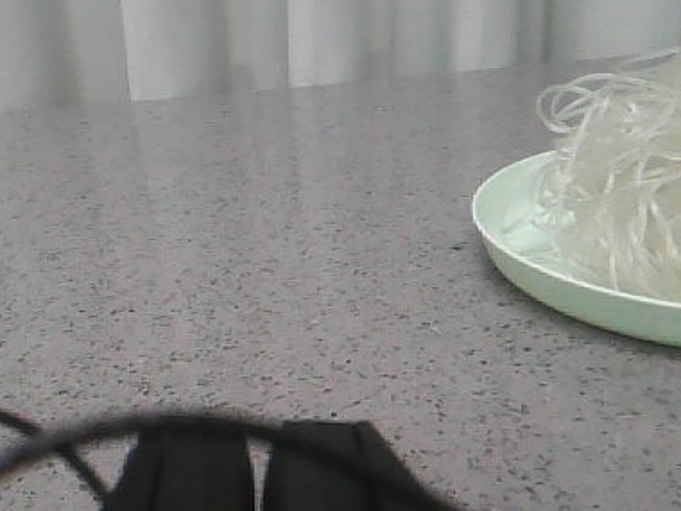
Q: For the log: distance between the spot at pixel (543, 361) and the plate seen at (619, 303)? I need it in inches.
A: The vector from the spot at pixel (543, 361) to the plate seen at (619, 303) has a length of 1.2 inches.
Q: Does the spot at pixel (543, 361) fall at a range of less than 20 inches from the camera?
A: Yes
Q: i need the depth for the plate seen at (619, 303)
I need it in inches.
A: From where the picture was taken, the plate seen at (619, 303) is about 11.6 inches away.
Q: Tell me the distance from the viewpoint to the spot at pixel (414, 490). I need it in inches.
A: Relative to the camera, the spot at pixel (414, 490) sits at a depth of 3.6 inches.
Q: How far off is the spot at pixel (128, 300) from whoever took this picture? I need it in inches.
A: In this image, the depth of the spot at pixel (128, 300) is roughly 13.8 inches.
